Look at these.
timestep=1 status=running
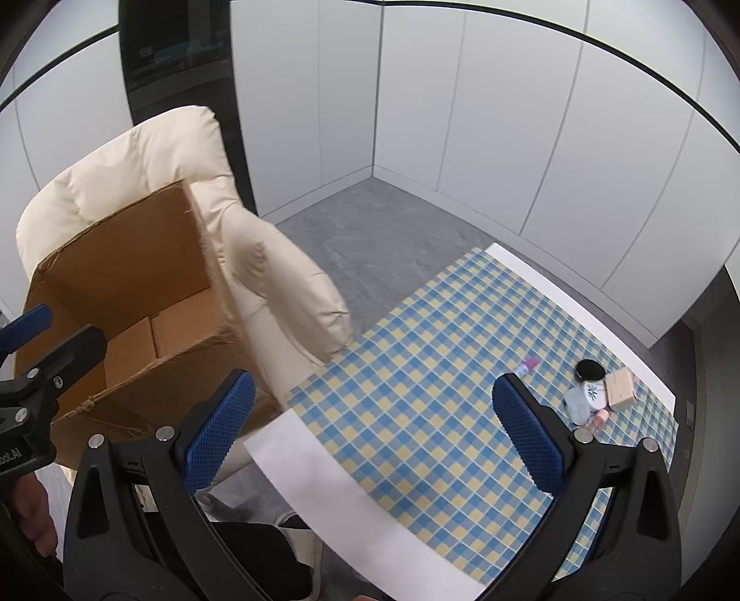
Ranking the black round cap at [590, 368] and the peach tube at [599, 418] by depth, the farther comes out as the black round cap.
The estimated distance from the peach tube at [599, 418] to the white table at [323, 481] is 374 mm.
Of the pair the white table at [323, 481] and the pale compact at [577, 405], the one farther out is the pale compact.
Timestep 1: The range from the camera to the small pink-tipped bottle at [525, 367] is 332 mm.
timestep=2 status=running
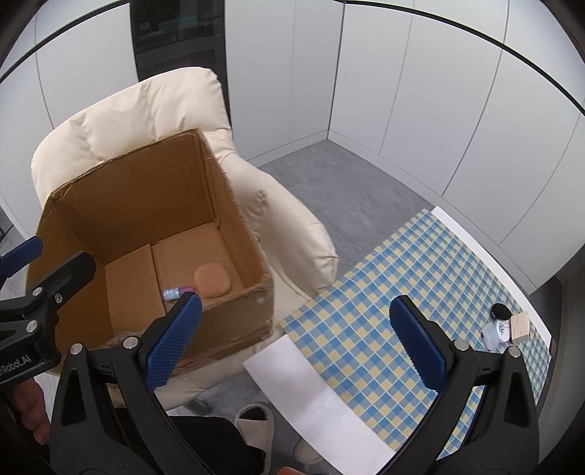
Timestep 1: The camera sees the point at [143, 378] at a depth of 145 mm.
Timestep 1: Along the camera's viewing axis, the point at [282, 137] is 1003 mm out.
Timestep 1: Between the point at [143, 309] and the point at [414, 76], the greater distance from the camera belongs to the point at [414, 76].
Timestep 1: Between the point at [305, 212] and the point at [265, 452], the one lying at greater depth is the point at [305, 212].
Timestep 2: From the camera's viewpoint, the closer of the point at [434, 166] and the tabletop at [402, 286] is the tabletop at [402, 286].
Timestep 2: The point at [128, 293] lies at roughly 336 mm from the camera.
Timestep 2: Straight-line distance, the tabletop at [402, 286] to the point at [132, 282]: 498 mm.
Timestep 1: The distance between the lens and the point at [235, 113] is 779 mm.
